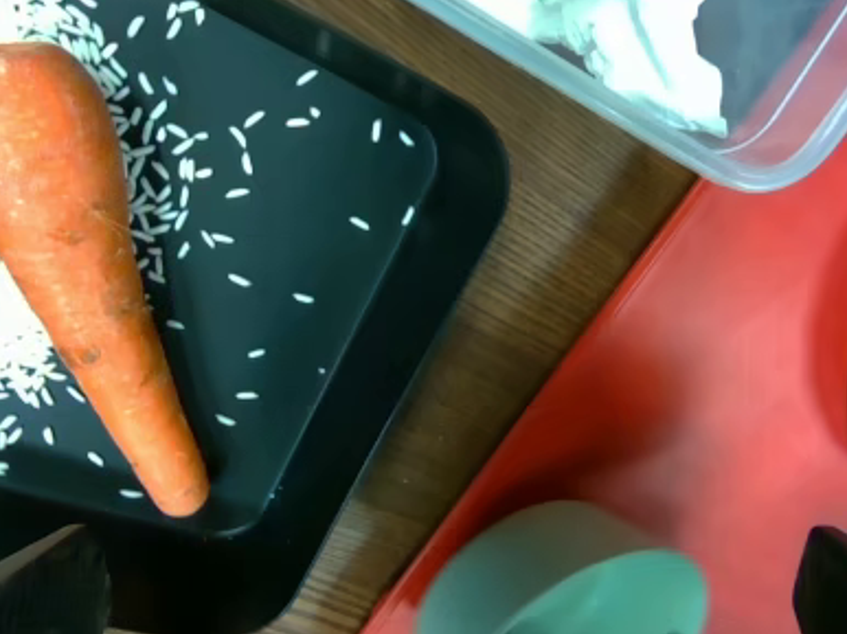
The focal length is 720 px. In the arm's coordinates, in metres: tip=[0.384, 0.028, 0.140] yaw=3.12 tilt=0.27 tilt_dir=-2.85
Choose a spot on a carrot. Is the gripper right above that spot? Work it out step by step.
Carrot: pixel (60, 244)
Going straight down, the gripper lands at: (336, 252)
Offset right in the image: about -0.071 m
Offset up in the image: about 0.017 m
Image right, in the arm's axes = (cos(yaw), sin(yaw)) = (cos(3.12), sin(3.12)) = (-1.000, 0.022)
Image up, in the arm's axes = (-sin(yaw), cos(yaw)) = (-0.022, -1.000)
Move = offset right * image right + offset up * image up = -0.071 * (-1.000, 0.022) + 0.017 * (-0.022, -1.000) = (0.071, -0.019) m
Goal = tip + move = (0.384, 0.028) + (0.071, -0.019) = (0.455, 0.009) m
Distance to move = sqrt(0.071^2 + (-0.019)^2) = 0.073 m
Lined up (within 0.02 m)? 0.073 >= 0.02, so no
